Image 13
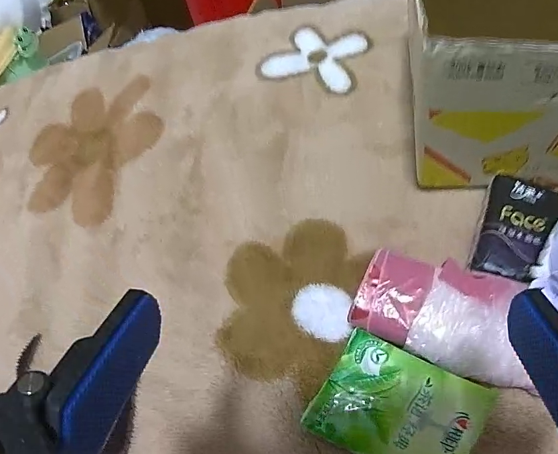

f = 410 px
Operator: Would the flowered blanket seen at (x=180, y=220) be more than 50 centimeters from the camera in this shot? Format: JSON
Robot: {"answer": false}
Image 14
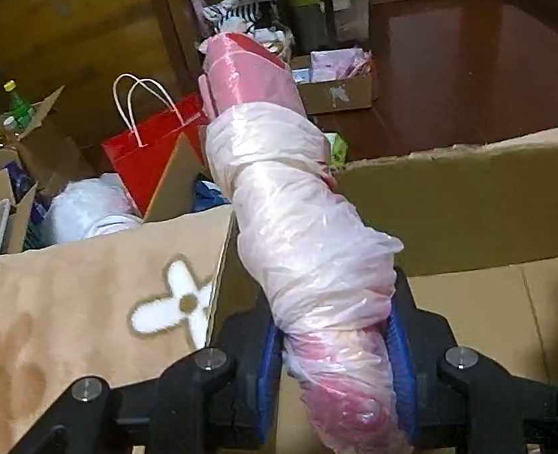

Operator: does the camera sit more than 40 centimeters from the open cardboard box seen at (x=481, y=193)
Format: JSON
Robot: {"answer": false}
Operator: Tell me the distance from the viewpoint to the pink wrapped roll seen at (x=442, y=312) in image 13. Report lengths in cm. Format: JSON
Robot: {"answer_cm": 18}
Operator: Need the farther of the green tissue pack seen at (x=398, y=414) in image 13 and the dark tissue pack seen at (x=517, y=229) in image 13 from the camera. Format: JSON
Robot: {"answer": "dark tissue pack"}
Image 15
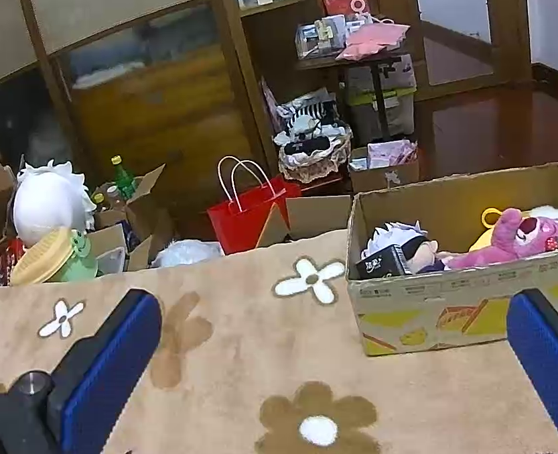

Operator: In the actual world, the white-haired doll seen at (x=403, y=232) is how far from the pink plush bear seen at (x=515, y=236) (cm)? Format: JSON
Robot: {"answer_cm": 12}
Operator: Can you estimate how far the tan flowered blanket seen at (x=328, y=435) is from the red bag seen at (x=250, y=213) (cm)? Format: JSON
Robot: {"answer_cm": 70}
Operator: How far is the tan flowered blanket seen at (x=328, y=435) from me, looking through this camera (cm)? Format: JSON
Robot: {"answer_cm": 34}
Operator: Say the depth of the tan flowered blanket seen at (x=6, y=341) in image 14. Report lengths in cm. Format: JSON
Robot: {"answer_cm": 31}
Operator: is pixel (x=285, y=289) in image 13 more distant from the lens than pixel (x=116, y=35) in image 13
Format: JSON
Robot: {"answer": false}
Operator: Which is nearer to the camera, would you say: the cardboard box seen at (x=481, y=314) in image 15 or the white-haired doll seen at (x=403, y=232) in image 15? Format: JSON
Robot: {"answer": "cardboard box"}
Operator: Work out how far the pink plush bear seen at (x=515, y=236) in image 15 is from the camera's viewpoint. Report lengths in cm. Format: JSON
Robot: {"answer_cm": 32}
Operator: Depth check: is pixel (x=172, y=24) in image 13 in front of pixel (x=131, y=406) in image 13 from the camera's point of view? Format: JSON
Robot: {"answer": false}
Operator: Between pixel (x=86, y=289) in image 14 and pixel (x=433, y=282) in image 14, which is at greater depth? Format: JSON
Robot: {"answer": "pixel (x=86, y=289) in image 14"}
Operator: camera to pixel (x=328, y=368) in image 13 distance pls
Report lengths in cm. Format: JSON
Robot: {"answer_cm": 20}
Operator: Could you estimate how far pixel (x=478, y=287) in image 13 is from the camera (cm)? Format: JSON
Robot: {"answer_cm": 18}
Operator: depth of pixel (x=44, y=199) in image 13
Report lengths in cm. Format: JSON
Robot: {"answer_cm": 31}
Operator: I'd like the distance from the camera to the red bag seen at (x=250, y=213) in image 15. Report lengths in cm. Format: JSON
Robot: {"answer_cm": 100}
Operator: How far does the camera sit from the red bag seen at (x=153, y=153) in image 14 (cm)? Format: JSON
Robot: {"answer_cm": 73}
